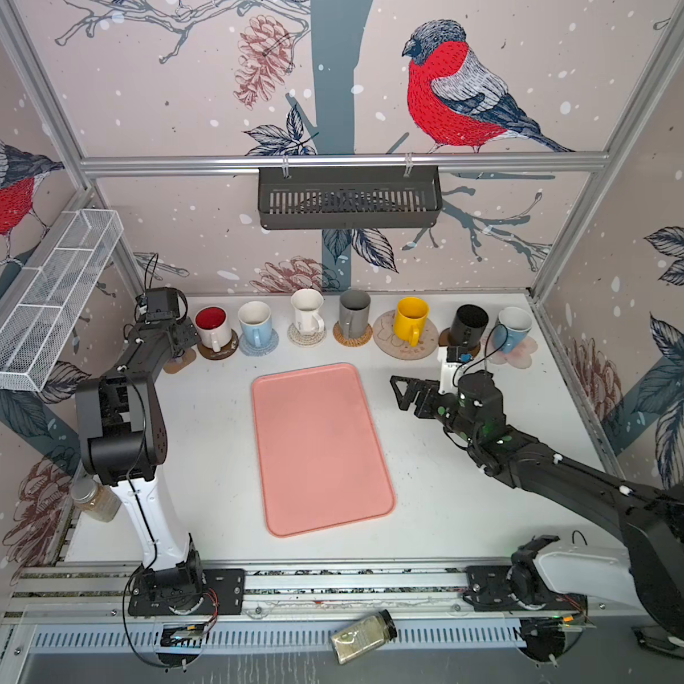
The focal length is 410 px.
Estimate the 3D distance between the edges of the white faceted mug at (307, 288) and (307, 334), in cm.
12.2
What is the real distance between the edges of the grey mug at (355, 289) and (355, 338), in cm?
13.0
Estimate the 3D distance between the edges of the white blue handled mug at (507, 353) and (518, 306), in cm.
12.9
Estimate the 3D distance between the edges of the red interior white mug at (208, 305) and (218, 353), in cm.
13.2
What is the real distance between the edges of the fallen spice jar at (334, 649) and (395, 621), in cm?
10.7
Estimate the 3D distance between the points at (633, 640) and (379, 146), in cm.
105.2
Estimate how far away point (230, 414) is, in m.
0.983
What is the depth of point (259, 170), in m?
0.922
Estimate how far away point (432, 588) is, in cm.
76.0
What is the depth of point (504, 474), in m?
0.626
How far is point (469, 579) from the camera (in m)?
0.752
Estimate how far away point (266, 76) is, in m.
0.844
